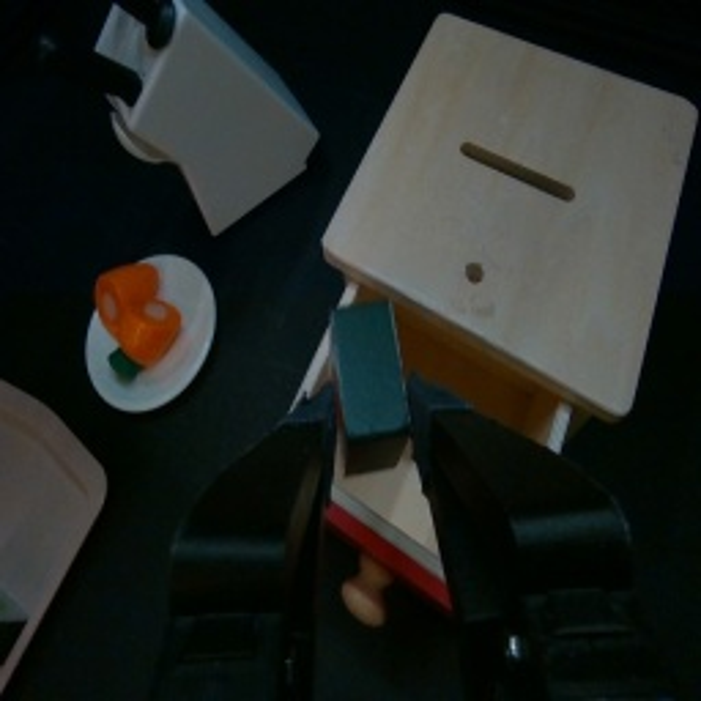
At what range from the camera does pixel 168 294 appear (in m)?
0.333

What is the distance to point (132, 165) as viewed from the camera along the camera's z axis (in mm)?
397

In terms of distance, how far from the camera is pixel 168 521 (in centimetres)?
28.9

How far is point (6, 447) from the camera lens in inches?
12.40
